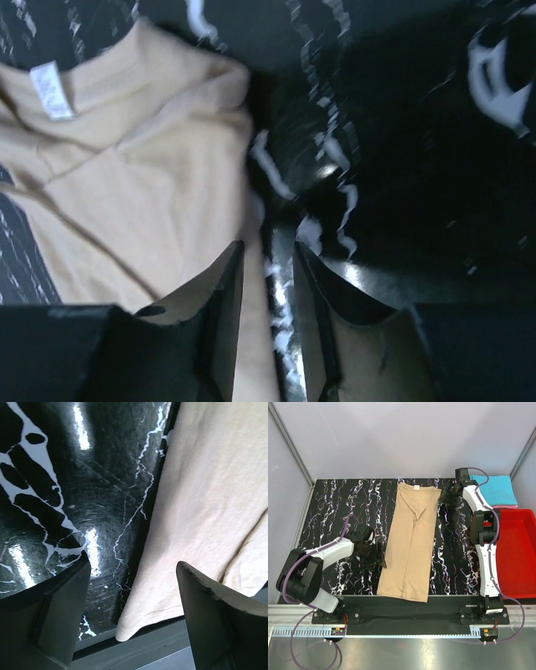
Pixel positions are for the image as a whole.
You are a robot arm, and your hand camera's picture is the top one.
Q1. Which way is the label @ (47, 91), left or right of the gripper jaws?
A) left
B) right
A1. A

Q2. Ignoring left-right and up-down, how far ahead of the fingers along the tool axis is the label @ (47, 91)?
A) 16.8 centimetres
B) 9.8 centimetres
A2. B

